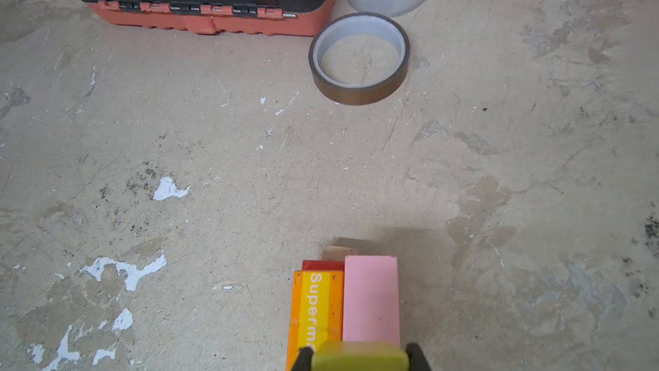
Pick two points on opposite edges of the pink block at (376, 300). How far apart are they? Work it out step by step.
Actual size ≈ 2.9 cm
Edge pixels: (343, 300), (398, 301)
Size in the image = √((398 − 343)² + (301 − 300)²) = 55 px
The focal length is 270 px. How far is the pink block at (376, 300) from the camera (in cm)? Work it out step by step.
Distance = focal length × actual size / size in the image = 270 × 2.9 / 55 = 14.2 cm
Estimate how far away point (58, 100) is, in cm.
27.5
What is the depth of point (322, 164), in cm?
22.4
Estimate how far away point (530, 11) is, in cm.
26.3
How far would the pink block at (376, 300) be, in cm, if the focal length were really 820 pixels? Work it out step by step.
Distance = focal length × actual size / size in the image = 820 × 2.9 / 55 = 43.2 cm
